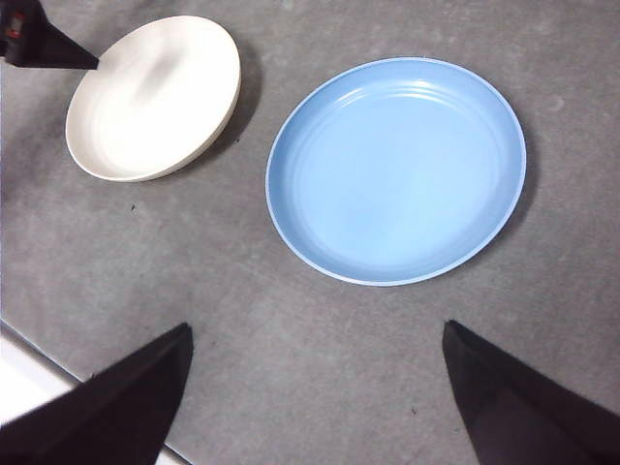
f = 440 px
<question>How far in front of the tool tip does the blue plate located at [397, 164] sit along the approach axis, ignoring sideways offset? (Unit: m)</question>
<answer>Roughly 0.253 m.</answer>
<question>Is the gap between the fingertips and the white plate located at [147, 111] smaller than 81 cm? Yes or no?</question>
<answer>Yes</answer>
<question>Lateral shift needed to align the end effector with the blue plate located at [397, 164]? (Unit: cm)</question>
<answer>6.6 cm right.</answer>
